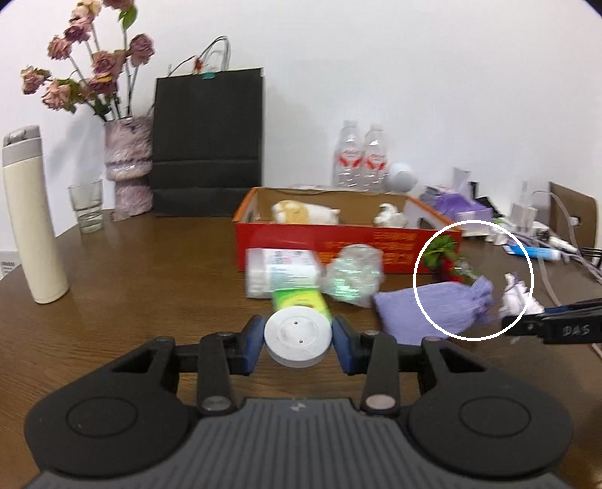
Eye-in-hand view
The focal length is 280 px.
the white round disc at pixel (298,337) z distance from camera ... 14 cm.
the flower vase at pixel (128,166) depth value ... 54 cm.
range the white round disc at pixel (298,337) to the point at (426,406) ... 9 cm.
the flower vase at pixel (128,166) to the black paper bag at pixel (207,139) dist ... 20 cm.
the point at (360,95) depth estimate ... 63 cm.
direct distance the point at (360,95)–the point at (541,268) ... 60 cm.
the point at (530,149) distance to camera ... 69 cm.
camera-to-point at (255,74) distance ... 50 cm.
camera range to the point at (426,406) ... 5 cm.
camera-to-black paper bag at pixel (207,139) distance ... 55 cm.
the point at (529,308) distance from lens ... 19 cm.
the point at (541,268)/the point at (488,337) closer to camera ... The point at (488,337).
